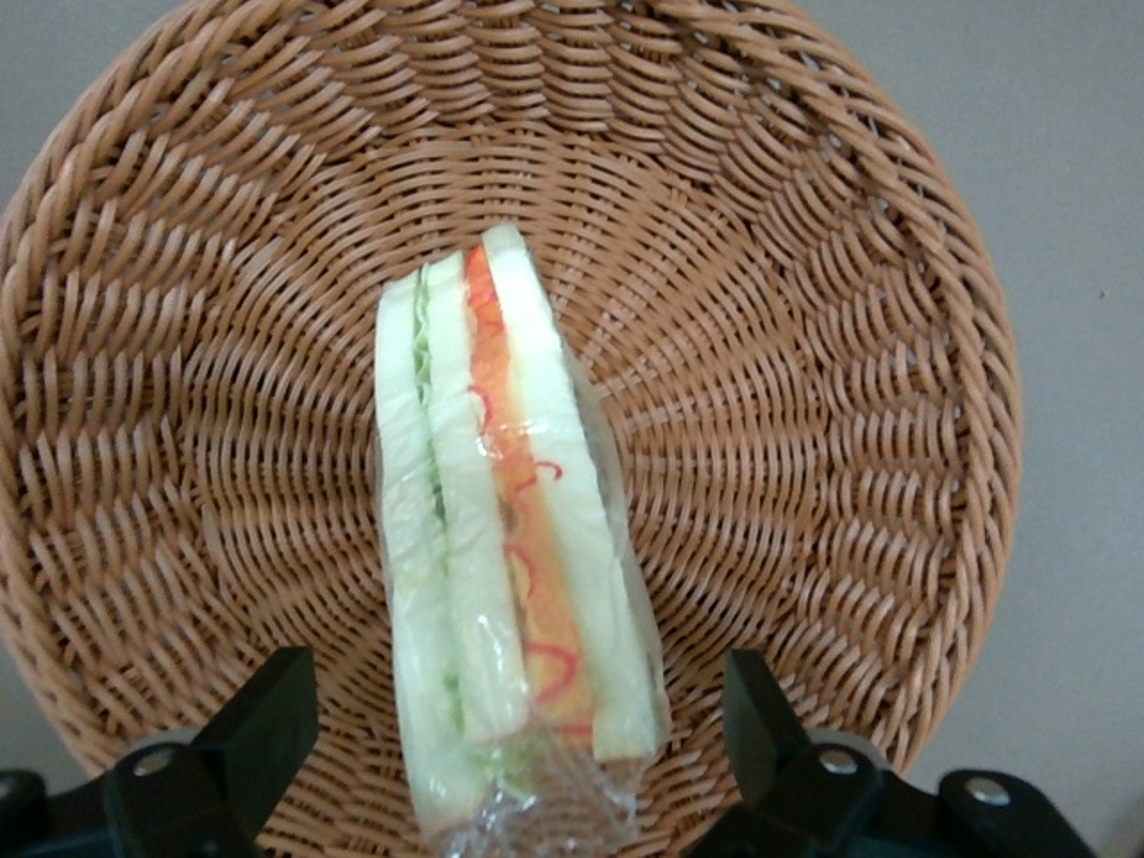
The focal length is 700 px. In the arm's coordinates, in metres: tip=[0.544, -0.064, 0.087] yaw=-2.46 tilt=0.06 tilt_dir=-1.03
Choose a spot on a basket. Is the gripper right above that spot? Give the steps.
Basket: pixel (760, 254)
Going straight down, the gripper lands at: (525, 660)
Offset right in the image ≈ 0.074 m
Offset up in the image ≈ 0.104 m
Image right, in the arm's axes = (cos(yaw), sin(yaw)) = (cos(-2.46), sin(-2.46)) = (-0.777, -0.630)
Image up, in the arm's axes = (-sin(yaw), cos(yaw)) = (0.630, -0.777)
Move = offset right × image right + offset up × image up = 0.074 × (-0.777, -0.630) + 0.104 × (0.630, -0.777) = (0.008, -0.127) m
Goal = tip + move = (0.544, -0.064) + (0.008, -0.127) = (0.552, -0.191) m
Length of the move = √(0.008² + (-0.127)²) = 0.127 m
Lined up (within 0.02 m)? 0.127 ≥ 0.02, so no
